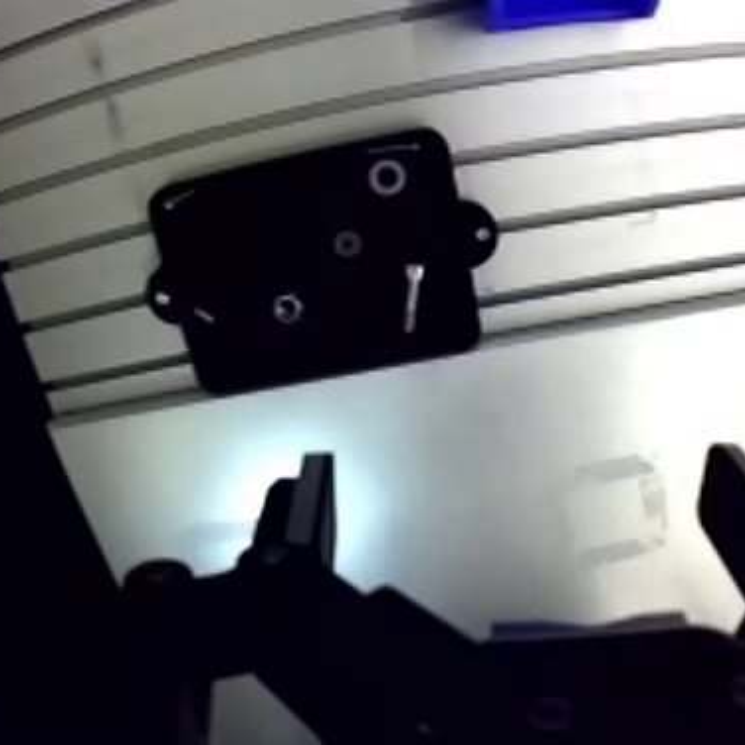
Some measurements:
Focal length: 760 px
1. If the goal is to get the black tray at <238, 216> nearer the photo's vertical midline, should I tap its left or right side?
left
2. Starting your eye at the bolt at <415, 294> in the image and moving it to the small nut at <288, 310>, does your gaze move right or left?
left
3. Project the centers of the bolt at <415, 294> and the small nut at <288, 310> onto the image's horizontal axis. Which end of the resulting interval, left or right, comes from the small nut at <288, 310>?
left
